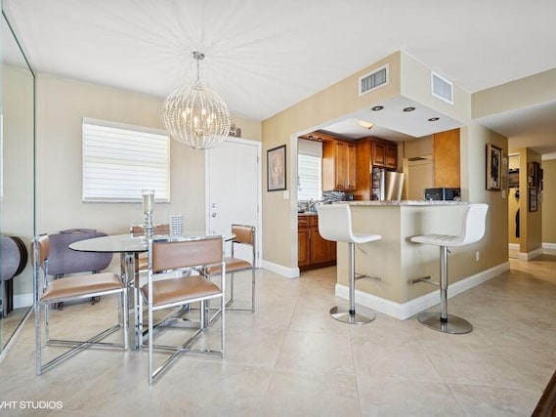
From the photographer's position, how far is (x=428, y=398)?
1.41 meters

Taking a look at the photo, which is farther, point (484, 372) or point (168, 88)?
point (168, 88)

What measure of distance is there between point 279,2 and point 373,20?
73 centimetres

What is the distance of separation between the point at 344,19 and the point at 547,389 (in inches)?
107

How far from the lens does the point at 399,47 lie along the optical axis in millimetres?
2382

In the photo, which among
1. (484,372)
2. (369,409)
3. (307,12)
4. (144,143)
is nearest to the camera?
(369,409)

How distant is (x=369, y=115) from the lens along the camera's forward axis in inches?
118

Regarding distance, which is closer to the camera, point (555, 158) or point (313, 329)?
point (313, 329)

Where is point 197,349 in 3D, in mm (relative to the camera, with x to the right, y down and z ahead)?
(-569, 1008, 1974)

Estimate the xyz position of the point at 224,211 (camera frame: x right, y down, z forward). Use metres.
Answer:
(-0.81, 0.05, 4.20)

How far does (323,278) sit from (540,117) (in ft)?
11.3

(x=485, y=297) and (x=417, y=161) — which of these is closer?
(x=485, y=297)

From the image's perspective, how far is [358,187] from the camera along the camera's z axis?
5263 millimetres

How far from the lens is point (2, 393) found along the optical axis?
1570 mm

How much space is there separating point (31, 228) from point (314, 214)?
3.45 metres

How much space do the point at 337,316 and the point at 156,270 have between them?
1.64 meters

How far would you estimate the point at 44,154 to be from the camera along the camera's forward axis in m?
3.03

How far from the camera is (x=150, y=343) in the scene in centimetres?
160

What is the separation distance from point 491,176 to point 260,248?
3.51m

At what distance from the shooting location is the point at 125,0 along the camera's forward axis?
6.39 feet

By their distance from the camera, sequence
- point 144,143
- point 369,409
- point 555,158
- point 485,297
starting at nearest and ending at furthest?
point 369,409 < point 485,297 < point 144,143 < point 555,158

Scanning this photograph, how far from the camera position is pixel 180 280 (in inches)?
80.7

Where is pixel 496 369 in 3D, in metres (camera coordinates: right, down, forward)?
(1.36, 1.00, 1.62)
